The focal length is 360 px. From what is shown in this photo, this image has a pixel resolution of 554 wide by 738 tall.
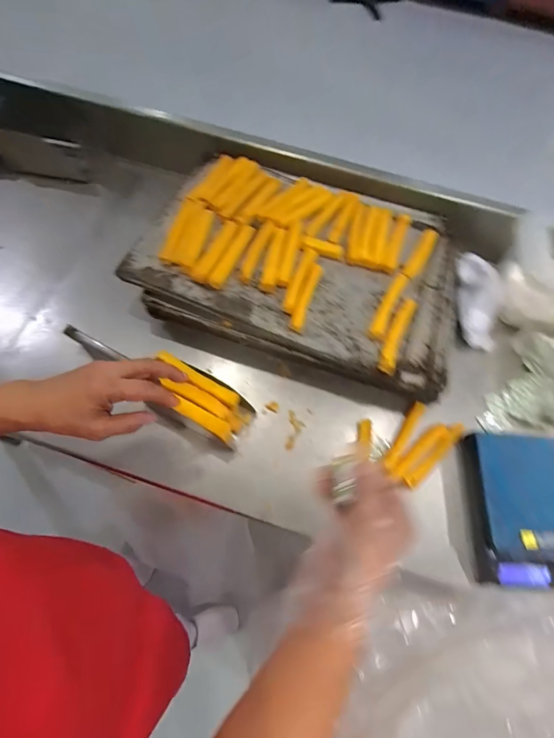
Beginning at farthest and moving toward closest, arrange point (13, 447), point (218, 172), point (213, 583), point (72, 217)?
point (13, 447) → point (213, 583) → point (72, 217) → point (218, 172)

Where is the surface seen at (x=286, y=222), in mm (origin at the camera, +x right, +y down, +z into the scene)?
(16, -250, 623)

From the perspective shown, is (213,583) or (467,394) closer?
(467,394)

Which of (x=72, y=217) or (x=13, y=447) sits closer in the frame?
(x=72, y=217)

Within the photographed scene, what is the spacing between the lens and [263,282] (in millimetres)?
572

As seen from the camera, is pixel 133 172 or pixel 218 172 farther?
pixel 133 172

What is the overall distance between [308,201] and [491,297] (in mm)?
351

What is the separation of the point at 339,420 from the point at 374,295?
0.681 ft

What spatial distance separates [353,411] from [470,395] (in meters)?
0.191

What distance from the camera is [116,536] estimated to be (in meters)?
1.042

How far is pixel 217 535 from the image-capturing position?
102.2 cm

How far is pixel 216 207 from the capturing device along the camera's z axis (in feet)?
2.038

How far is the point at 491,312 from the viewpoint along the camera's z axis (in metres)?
0.608

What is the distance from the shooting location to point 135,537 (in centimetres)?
104.6

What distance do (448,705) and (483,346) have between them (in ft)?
1.555

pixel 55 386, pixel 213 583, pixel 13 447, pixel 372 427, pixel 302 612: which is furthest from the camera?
pixel 13 447

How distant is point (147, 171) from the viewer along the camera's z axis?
789mm

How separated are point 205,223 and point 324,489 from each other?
0.466 m

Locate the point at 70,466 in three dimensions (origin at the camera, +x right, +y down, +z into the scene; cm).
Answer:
(-71.6, 33.8, 126.3)

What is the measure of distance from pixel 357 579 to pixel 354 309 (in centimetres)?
38.3

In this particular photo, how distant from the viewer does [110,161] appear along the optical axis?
30.52 inches

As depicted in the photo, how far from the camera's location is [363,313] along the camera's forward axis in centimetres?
56.9

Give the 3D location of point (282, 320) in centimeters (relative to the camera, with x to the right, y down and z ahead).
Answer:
(0.9, -7.5, 56.0)
